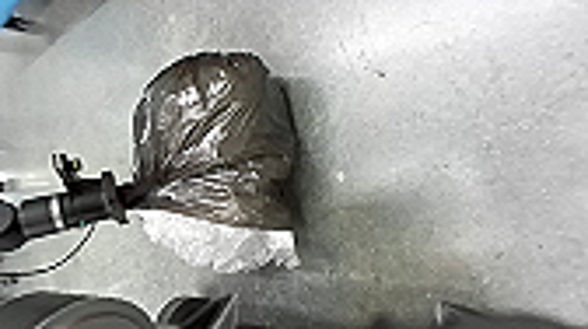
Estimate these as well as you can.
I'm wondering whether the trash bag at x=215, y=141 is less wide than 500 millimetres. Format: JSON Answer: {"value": true}
